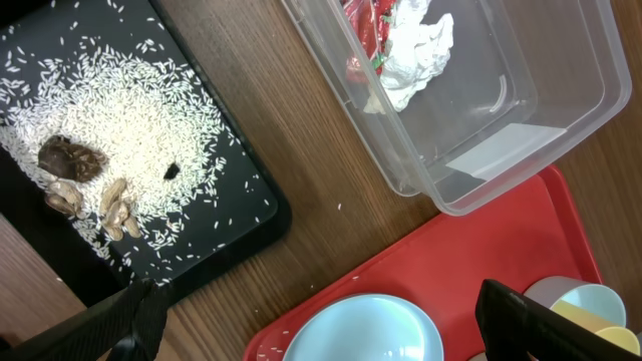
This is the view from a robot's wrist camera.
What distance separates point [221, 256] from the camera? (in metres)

0.316 m.

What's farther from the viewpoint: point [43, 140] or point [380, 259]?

Point [380, 259] lies farther out.

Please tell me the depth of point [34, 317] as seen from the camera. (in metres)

0.298 m, roughly.

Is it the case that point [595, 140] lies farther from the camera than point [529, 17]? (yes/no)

yes

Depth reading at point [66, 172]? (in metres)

That's 0.273 m.

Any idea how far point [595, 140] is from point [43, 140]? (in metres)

Straight line: 0.572 m.

